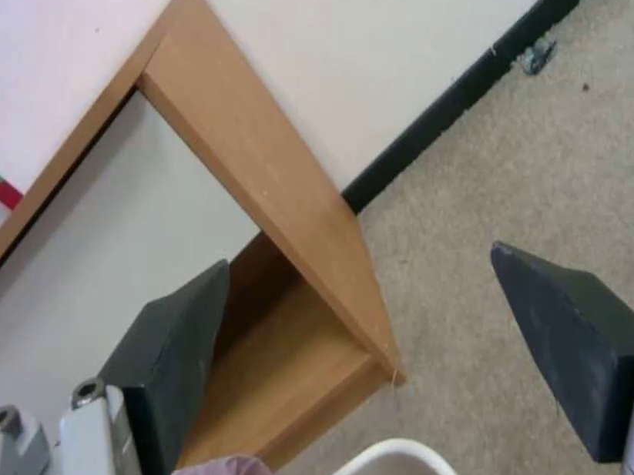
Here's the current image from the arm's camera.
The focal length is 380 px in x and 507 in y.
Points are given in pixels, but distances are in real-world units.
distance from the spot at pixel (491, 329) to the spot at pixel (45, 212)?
roughly 51.0 centimetres
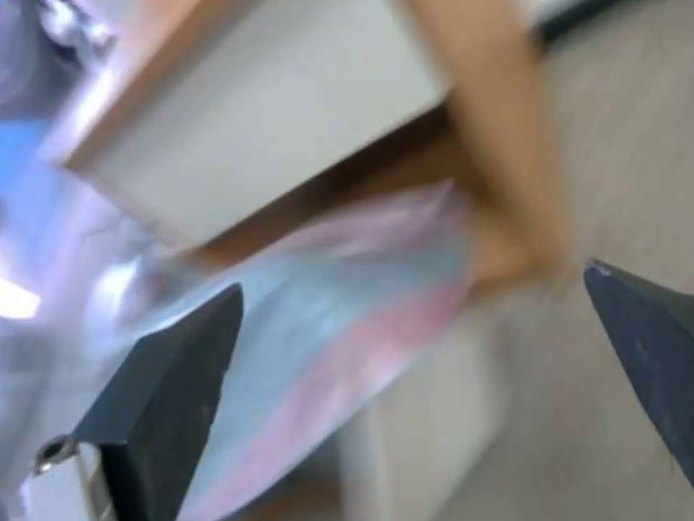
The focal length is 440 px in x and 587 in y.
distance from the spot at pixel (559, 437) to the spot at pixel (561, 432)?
roughly 0.5 centimetres
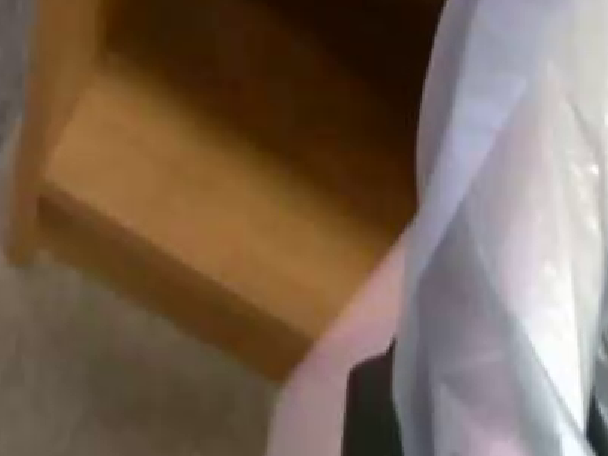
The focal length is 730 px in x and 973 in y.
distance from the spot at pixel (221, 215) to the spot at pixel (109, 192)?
roughly 6.4 centimetres
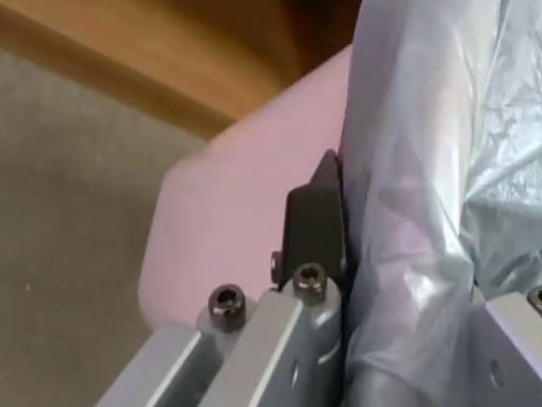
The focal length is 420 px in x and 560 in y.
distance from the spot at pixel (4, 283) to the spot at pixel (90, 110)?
roughly 15.6 centimetres
